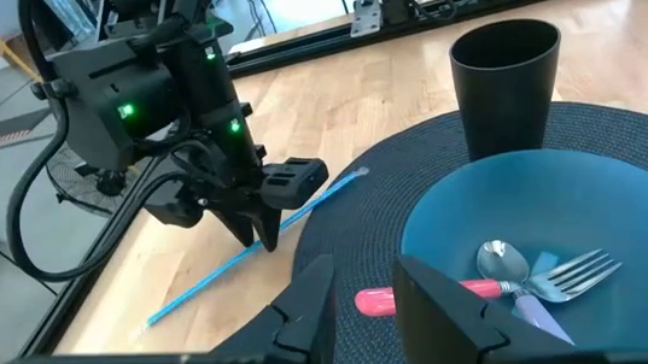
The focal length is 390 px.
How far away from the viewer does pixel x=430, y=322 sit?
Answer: Approx. 77 millimeters.
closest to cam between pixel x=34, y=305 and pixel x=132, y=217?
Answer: Pixel x=132, y=217.
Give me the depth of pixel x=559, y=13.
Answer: Approx. 556 millimeters.
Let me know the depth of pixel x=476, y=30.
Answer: Approx. 323 millimeters.
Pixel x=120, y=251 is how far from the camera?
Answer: Approx. 480 millimeters.
